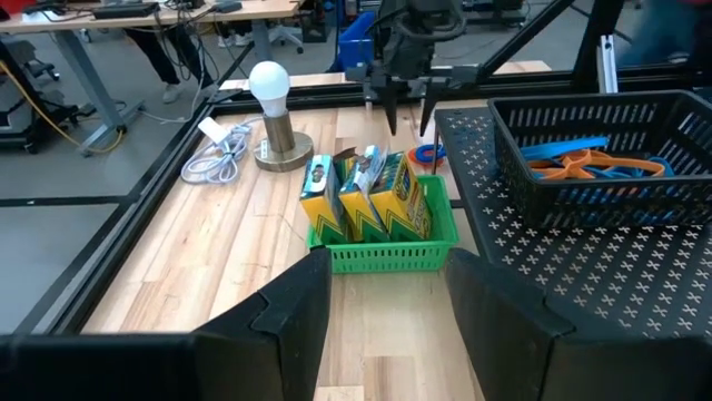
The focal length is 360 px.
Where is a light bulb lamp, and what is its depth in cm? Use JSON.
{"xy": [283, 152], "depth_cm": 57.2}
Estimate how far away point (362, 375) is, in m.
0.32
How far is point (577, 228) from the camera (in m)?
0.25
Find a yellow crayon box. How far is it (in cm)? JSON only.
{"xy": [396, 193], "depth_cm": 36.3}
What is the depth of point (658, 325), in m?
0.20
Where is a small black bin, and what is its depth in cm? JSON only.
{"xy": [653, 123], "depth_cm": 29.4}
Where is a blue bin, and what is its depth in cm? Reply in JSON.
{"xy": [354, 42], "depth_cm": 176.4}
